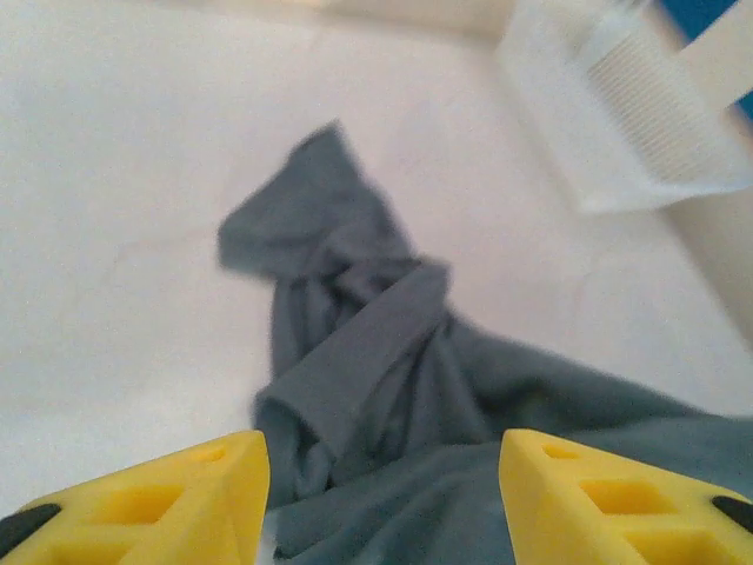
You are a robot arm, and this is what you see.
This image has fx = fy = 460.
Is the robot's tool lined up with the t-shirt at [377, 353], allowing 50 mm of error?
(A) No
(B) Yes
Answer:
(A)
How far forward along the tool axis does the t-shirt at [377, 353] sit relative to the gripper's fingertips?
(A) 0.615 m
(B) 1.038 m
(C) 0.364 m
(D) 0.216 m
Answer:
(D)
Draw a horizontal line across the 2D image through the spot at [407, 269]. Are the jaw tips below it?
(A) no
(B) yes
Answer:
(B)
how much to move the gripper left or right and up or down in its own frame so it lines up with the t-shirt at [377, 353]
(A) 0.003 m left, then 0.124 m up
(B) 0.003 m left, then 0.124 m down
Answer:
(B)
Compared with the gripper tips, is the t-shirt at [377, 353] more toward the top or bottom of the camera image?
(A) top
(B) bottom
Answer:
(A)
